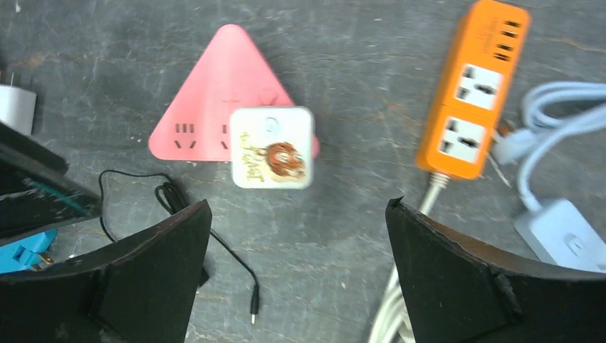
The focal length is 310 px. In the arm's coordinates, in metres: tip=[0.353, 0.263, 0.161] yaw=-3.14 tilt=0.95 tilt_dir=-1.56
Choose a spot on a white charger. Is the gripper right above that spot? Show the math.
White charger: pixel (18, 98)
Going straight down, the gripper lands at: (301, 200)
Gap right in the image ≈ -0.265 m
Gap up in the image ≈ 0.093 m
Image right, in the arm's axes = (cos(yaw), sin(yaw)) = (cos(-3.14), sin(-3.14)) = (-1.000, -0.002)
Image up, in the arm's axes = (-sin(yaw), cos(yaw)) = (0.002, -1.000)
Move = gap right * image right + gap up * image up = -0.265 * (-1.000, -0.002) + 0.093 * (0.002, -1.000) = (0.265, -0.092) m
Goal = tip + move = (0.353, 0.263) + (0.265, -0.092) = (0.618, 0.171) m
Length of the move = sqrt(0.265^2 + (-0.092)^2) = 0.281 m
Lined up (within 0.02 m)? 0.281 >= 0.02, so no
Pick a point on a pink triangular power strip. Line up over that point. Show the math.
Pink triangular power strip: pixel (232, 82)
Going straight down, the gripper lands at: (301, 200)
Gap right in the image ≈ -0.059 m
Gap up in the image ≈ 0.099 m
Image right, in the arm's axes = (cos(yaw), sin(yaw)) = (cos(-3.14), sin(-3.14)) = (-1.000, -0.002)
Image up, in the arm's axes = (-sin(yaw), cos(yaw)) = (0.002, -1.000)
Move = gap right * image right + gap up * image up = -0.059 * (-1.000, -0.002) + 0.099 * (0.002, -1.000) = (0.059, -0.099) m
Goal = tip + move = (0.353, 0.263) + (0.059, -0.099) = (0.412, 0.164) m
Length of the move = sqrt(0.059^2 + (-0.099)^2) = 0.115 m
Lined up already (within 0.02 m)? 0.115 >= 0.02, so no
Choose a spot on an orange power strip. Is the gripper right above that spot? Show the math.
Orange power strip: pixel (484, 53)
Going straight down, the gripper lands at: (301, 200)
Gap right in the image ≈ 0.160 m
Gap up in the image ≈ 0.130 m
Image right, in the arm's axes = (cos(yaw), sin(yaw)) = (cos(-3.14), sin(-3.14)) = (-1.000, -0.002)
Image up, in the arm's axes = (-sin(yaw), cos(yaw)) = (0.002, -1.000)
Move = gap right * image right + gap up * image up = 0.160 * (-1.000, -0.002) + 0.130 * (0.002, -1.000) = (-0.160, -0.130) m
Goal = tip + move = (0.353, 0.263) + (-0.160, -0.130) = (0.193, 0.133) m
Length of the move = sqrt((-0.160)^2 + (-0.130)^2) = 0.206 m
Lined up (within 0.02 m)? 0.206 >= 0.02, so no
